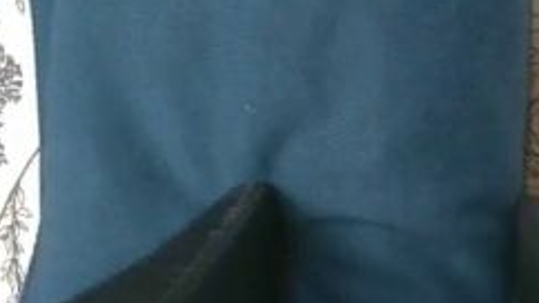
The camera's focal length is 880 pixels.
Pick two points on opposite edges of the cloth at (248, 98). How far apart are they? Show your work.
Real size ≈ 8.6 cm
Endpoints: (41, 98), (524, 98)
Size in the image = 524 - 41 = 483 px
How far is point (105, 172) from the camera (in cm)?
14.9
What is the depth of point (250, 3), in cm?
13.7
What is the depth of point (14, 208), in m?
0.221
